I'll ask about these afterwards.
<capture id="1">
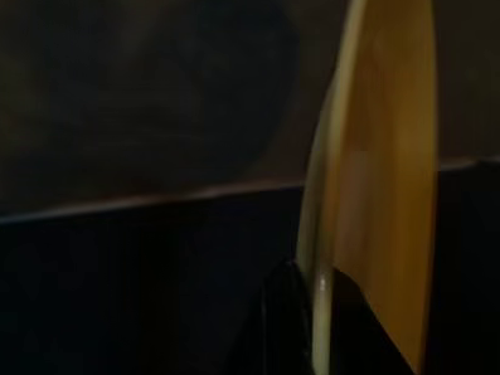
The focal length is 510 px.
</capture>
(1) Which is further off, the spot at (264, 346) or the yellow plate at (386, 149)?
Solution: the yellow plate at (386, 149)
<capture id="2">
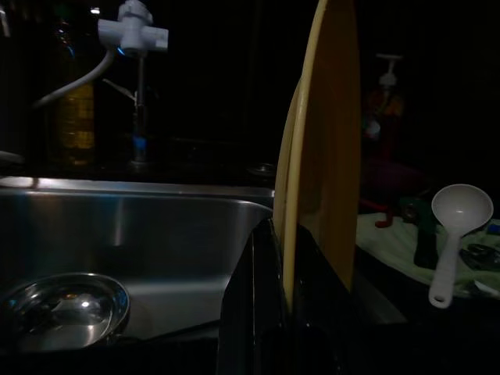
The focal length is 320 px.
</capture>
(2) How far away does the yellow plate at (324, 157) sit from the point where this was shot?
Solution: 0.179 m
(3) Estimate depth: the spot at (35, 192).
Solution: 0.519 m
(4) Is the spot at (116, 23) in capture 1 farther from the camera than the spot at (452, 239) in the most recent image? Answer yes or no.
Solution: no
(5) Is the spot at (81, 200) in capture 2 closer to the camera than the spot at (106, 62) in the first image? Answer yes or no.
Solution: no
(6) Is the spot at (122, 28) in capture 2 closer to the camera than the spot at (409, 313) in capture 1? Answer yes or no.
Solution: no
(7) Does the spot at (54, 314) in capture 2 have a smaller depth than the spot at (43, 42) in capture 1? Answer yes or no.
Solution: no
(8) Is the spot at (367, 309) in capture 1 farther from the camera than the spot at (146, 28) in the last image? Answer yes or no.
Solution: no
